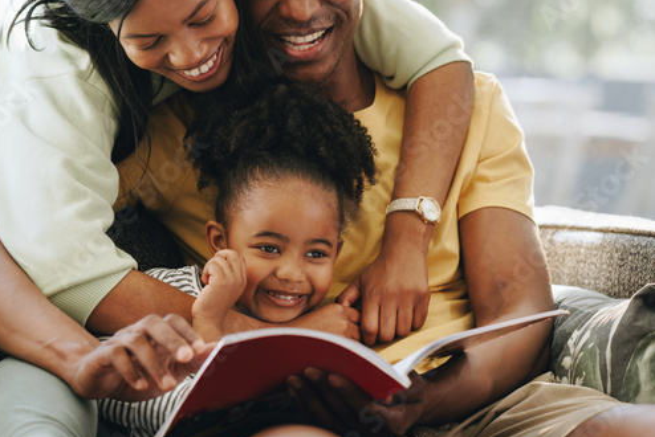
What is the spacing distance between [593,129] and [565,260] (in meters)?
1.97

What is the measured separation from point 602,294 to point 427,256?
0.29m

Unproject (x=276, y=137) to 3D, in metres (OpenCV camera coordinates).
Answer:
(-0.07, -0.11, 1.31)

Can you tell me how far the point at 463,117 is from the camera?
1.43 metres

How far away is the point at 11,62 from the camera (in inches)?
52.0

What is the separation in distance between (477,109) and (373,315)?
0.41 meters

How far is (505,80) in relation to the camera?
11.0ft

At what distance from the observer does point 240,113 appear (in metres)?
1.33

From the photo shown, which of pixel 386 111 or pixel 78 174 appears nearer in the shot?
pixel 78 174

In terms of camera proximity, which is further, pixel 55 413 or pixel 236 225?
pixel 236 225

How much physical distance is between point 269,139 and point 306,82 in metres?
0.15

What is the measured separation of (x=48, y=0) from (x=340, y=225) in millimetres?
518

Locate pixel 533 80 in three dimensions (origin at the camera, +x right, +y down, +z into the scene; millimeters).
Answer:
(699, -473, 3375)

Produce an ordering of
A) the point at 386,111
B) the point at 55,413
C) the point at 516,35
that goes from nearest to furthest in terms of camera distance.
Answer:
the point at 55,413 → the point at 386,111 → the point at 516,35

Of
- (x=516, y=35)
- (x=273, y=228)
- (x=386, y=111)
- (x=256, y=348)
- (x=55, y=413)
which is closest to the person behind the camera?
(x=256, y=348)

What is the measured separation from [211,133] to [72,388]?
410 millimetres

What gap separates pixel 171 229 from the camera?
148 centimetres

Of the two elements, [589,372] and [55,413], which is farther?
[589,372]

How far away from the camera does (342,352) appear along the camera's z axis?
91 centimetres

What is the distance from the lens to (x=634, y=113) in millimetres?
3523

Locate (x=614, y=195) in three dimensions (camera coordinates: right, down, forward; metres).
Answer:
(0.94, -0.08, 3.29)

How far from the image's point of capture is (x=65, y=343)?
3.75 feet

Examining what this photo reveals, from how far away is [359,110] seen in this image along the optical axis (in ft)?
4.89
